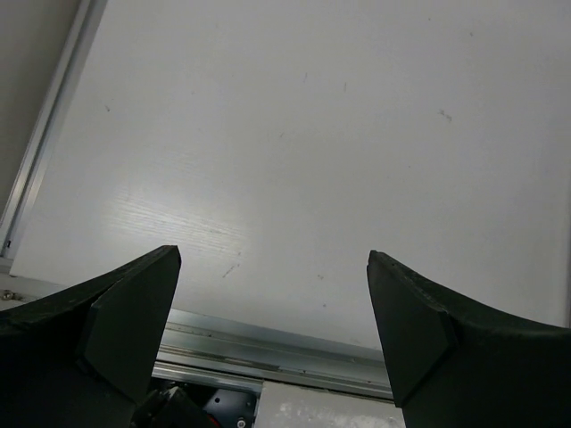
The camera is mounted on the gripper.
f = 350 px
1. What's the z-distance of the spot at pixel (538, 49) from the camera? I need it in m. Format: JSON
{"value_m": 0.634}
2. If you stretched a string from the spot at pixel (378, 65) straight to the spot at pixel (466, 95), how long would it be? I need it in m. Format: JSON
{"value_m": 0.162}
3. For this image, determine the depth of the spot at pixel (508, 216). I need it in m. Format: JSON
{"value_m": 0.570}
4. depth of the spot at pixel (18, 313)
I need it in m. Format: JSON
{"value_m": 0.077}
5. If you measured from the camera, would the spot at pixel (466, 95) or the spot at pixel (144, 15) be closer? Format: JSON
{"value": "spot at pixel (144, 15)"}
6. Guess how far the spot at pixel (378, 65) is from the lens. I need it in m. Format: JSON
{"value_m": 0.568}
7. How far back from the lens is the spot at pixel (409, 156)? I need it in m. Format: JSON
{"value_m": 0.552}
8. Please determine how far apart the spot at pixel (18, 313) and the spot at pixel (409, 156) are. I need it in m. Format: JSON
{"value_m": 0.552}
